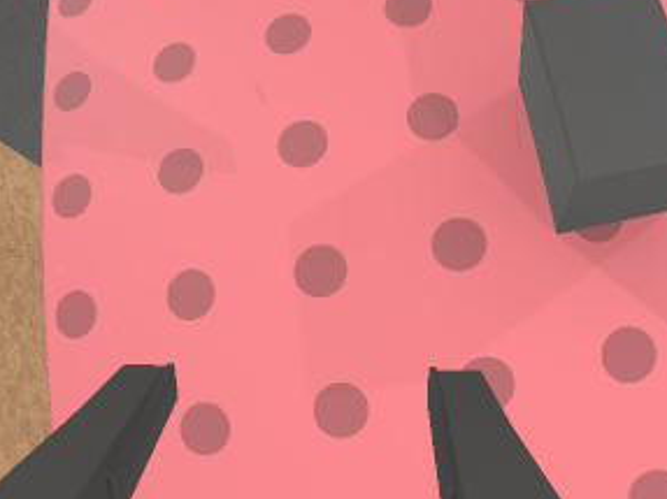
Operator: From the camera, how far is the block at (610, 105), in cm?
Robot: 13.5 cm.
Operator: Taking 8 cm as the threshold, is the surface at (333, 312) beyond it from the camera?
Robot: Yes.
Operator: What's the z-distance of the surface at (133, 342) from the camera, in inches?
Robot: 7.4 in.
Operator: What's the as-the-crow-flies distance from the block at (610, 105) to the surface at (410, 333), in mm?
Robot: 72 mm.
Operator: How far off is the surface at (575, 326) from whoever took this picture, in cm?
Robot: 16.6 cm.
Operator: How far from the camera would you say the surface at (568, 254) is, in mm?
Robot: 170 mm.
